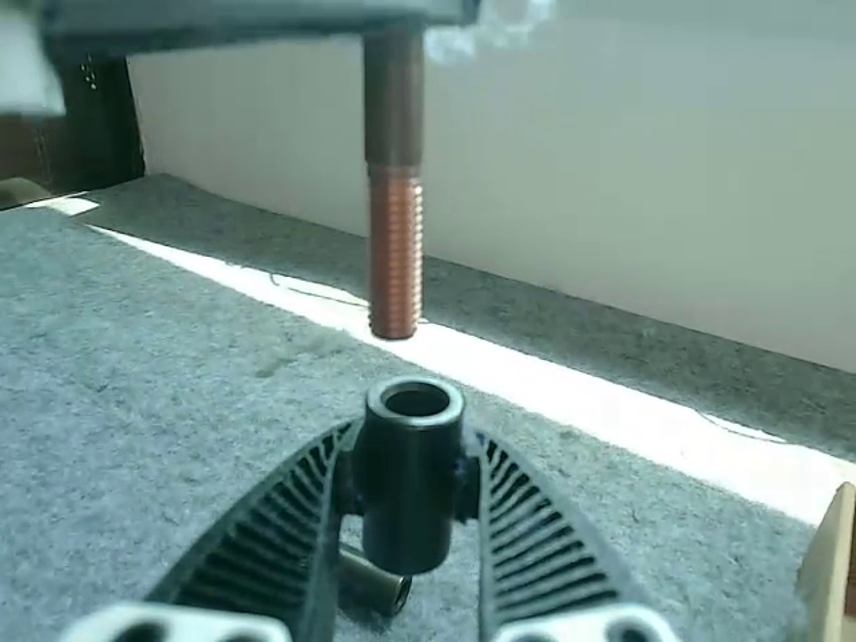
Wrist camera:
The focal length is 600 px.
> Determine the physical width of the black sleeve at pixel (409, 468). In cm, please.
2.1cm
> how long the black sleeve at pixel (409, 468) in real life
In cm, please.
3.8cm
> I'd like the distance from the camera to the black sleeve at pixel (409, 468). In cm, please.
10.8cm
